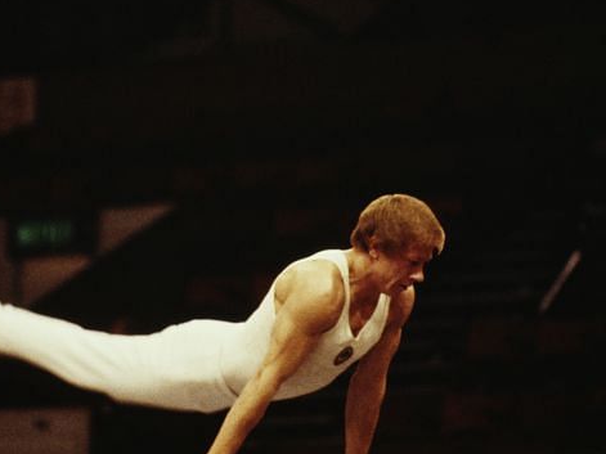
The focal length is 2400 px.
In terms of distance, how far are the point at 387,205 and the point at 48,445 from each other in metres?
5.66

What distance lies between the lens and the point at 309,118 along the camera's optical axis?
15.2 m

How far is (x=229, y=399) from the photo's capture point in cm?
736

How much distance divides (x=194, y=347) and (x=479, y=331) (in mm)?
5649

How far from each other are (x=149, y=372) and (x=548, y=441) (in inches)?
167

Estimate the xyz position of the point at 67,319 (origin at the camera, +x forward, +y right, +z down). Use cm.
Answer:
(1399, -138, 54)

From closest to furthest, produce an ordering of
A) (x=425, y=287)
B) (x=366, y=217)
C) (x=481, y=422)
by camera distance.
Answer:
(x=366, y=217) < (x=481, y=422) < (x=425, y=287)

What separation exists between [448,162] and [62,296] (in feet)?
10.1

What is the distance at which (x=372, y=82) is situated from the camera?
15010 mm

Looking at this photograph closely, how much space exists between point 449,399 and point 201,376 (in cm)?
474

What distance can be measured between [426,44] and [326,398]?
2770 millimetres

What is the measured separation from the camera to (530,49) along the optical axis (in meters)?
14.6

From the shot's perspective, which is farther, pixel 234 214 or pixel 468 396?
pixel 234 214

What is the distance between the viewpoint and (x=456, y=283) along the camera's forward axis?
14871mm

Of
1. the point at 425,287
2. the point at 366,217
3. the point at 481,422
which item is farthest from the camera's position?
the point at 425,287

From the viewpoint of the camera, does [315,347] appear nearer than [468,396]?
Yes

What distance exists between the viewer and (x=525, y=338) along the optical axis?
12576 millimetres

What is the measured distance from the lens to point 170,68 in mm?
15727

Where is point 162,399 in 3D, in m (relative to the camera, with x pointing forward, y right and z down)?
(7.45, -0.44, 0.54)

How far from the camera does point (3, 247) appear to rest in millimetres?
17772

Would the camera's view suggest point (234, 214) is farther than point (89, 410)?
Yes

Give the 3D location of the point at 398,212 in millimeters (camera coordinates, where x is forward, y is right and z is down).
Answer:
(6358, 252, -37)

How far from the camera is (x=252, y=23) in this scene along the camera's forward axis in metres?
17.4
